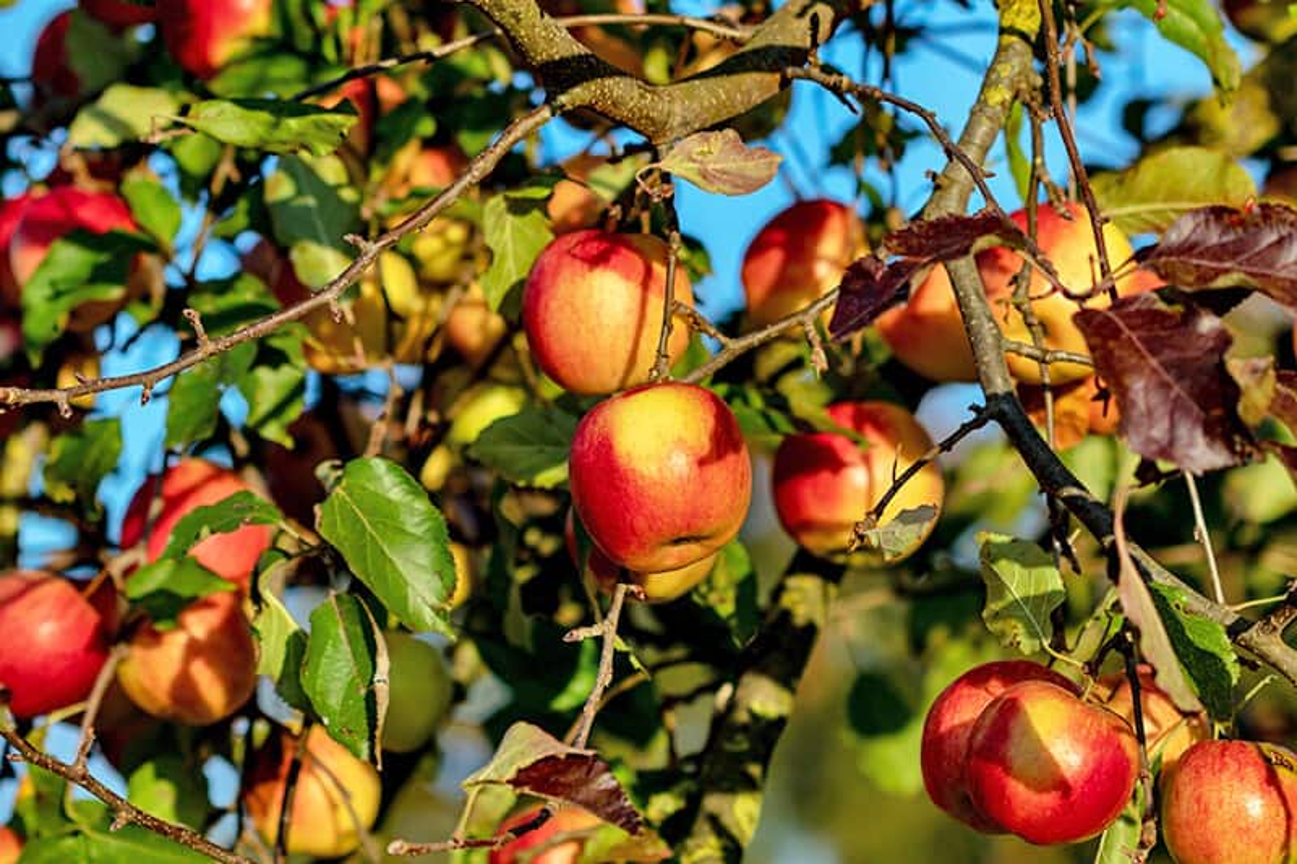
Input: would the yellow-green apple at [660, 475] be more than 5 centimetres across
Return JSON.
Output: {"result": true}
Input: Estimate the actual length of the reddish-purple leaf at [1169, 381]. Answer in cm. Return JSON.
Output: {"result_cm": 6.5}
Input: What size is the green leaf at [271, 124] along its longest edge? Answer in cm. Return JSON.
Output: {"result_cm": 7.8}
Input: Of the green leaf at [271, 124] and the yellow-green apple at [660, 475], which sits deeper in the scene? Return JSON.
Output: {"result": "green leaf"}
